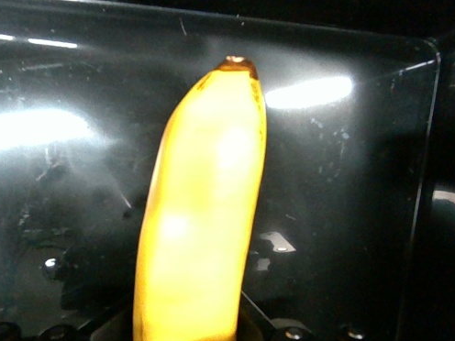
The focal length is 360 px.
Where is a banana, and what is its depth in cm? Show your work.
Location: (196, 227)
Opposite edges: (143, 221), (250, 232)
Size in the image = sqrt((250 - 143)**2 + (232 - 221)**2) = 108 px
Real size ~ 3.2 cm
Depth = focal length * real size / size in the image = 360 * 3.2 / 108 = 10.7 cm
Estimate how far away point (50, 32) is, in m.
0.137
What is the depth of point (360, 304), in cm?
15.2
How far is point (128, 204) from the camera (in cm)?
14.4
